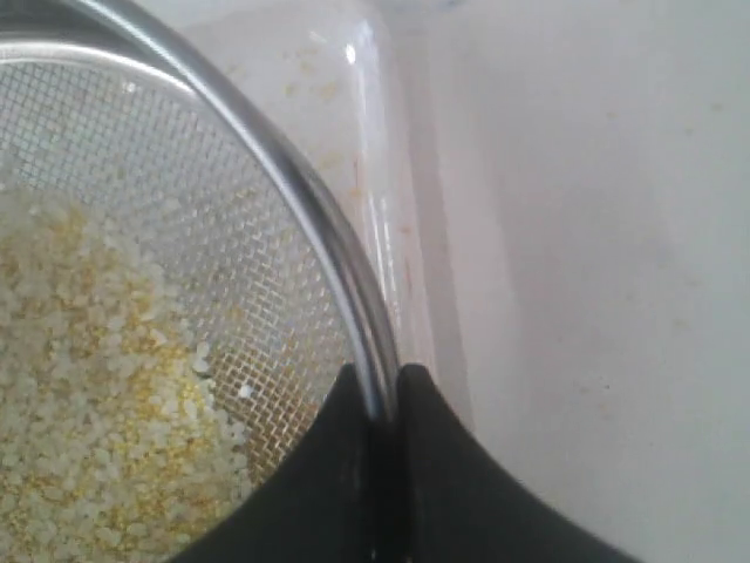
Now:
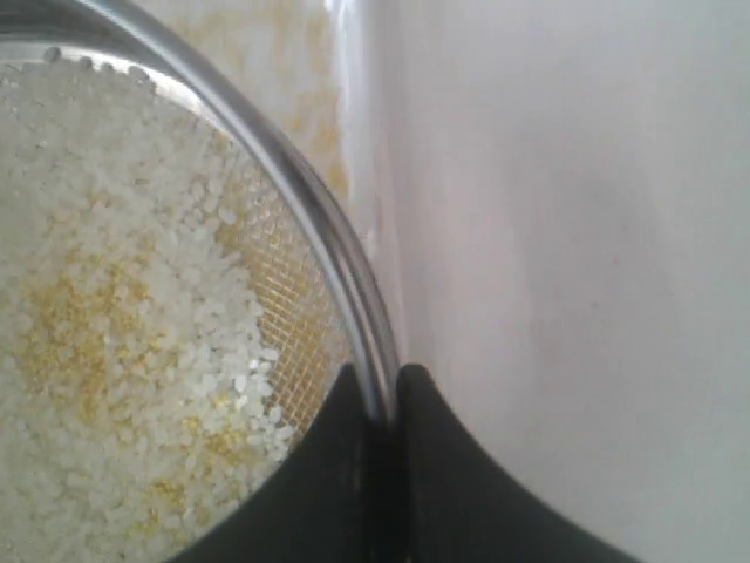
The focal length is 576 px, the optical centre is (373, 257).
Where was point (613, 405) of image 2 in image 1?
[670, 488]
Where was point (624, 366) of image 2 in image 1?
[683, 447]
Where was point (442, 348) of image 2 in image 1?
[480, 423]
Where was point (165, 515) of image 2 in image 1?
out of view
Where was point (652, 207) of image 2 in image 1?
[717, 272]
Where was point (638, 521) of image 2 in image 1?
out of view
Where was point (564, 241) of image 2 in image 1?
[615, 309]
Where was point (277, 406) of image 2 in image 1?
hidden
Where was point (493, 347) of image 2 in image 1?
[537, 423]
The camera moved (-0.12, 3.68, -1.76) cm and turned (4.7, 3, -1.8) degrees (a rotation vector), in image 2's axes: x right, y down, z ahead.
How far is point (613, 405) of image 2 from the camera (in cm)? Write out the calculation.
Match in image 1: (670, 488)
Lens distortion: small
Corrected for the turn = (670, 488) rotated by (-4.7, -3, 1.8) degrees = (635, 547)
Shift in y = 547 - 405 = 142 px
Pixels from centre = 547 - 257 = 290 px
Depth = (focal length · move down - pixels from centre · move ahead) / shift = (576 · 3.68 - 290 · (-1.76)) / 142 = (2119.68 - (-510.4)) / 142 = 2630.08 / 142 = 18.5 cm
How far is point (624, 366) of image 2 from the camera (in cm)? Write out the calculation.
Match in image 1: (683, 447)
Lens distortion: small
Corrected for the turn = (683, 447) rotated by (-4.7, -3, 1.8) degrees = (647, 504)
Shift in y = 504 - 366 = 138 px
Pixels from centre = 504 - 257 = 247 px
Depth = (focal length · move down - pixels from centre · move ahead) / shift = (576 · 3.68 - 247 · (-1.76)) / 138 = (2119.68 - (-434.72)) / 138 = 2554.4 / 138 = 18.5 cm
